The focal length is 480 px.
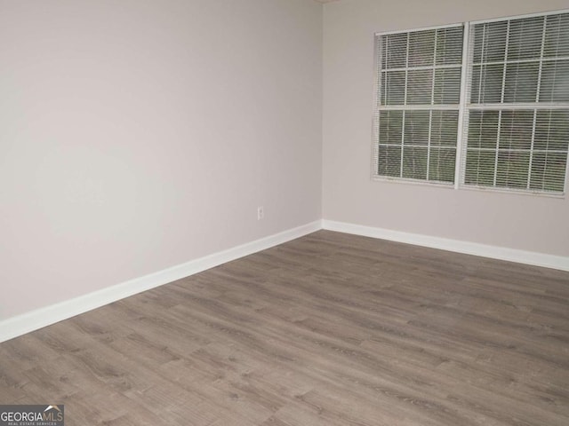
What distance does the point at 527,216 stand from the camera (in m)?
4.00

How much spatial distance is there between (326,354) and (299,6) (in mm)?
3407

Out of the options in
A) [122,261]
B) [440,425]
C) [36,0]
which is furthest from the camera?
[122,261]

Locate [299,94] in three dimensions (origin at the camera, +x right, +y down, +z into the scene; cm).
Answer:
(15, -118, 474)

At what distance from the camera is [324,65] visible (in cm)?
497

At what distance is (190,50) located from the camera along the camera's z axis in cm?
359

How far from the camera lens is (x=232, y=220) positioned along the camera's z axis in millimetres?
4180

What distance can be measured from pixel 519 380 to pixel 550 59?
2.65 meters

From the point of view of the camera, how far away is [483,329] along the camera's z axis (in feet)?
9.36

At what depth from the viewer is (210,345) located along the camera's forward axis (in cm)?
267

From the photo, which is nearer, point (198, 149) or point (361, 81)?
point (198, 149)

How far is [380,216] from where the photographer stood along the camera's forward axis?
15.9ft

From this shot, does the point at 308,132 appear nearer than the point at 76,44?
No

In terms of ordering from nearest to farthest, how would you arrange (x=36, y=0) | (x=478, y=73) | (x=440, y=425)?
(x=440, y=425), (x=36, y=0), (x=478, y=73)

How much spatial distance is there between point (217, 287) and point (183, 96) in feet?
4.79

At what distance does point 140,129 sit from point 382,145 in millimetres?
2437

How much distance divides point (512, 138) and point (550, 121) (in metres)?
0.31

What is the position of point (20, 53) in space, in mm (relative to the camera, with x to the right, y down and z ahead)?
(-1462, -885, 2646)

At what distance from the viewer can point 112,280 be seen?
3303mm

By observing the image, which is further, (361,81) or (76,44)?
(361,81)

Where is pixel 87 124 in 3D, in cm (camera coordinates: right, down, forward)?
(-124, -56, 301)

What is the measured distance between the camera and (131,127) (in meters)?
3.26

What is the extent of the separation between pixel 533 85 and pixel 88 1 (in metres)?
3.34
